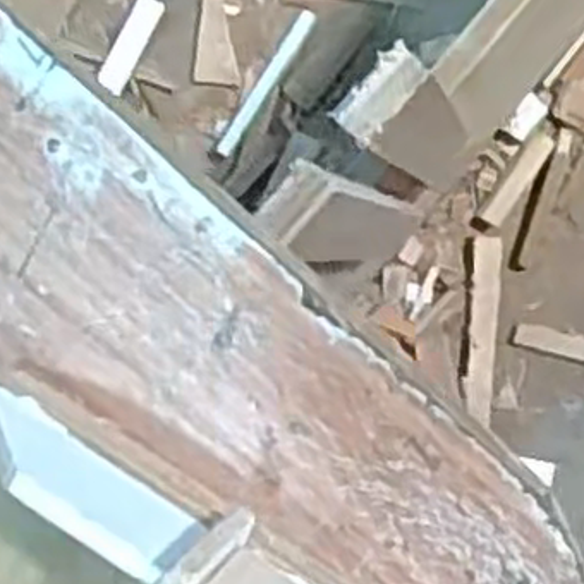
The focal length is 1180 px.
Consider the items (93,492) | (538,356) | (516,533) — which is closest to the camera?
(93,492)

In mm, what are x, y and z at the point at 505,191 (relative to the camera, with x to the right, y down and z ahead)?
(177, -83, 967)

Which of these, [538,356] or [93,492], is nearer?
[93,492]

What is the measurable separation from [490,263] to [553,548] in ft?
2.432

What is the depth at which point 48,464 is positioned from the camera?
8.88 inches

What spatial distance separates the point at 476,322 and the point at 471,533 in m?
0.739

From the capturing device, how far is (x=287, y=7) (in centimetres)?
101.9

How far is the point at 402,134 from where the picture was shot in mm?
945

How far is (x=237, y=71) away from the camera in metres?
1.022

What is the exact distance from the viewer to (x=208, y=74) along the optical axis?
1025 millimetres

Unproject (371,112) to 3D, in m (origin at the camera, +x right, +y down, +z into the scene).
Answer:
(0.031, -0.069, 0.449)

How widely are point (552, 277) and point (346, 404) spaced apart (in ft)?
2.452

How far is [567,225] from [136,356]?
75.8 centimetres

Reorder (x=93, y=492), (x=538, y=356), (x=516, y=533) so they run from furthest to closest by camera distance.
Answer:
(x=538, y=356) → (x=516, y=533) → (x=93, y=492)

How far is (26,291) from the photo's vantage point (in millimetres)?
269

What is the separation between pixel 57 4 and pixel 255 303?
85.2 centimetres

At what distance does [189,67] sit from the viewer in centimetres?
102.7

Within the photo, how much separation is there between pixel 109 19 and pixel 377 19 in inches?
9.33

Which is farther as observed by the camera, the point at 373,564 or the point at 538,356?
the point at 538,356

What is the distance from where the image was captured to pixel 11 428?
0.764 ft

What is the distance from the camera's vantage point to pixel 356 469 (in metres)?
0.255

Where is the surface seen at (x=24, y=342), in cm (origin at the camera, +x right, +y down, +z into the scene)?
(-6.0, 1.1, 26.9)
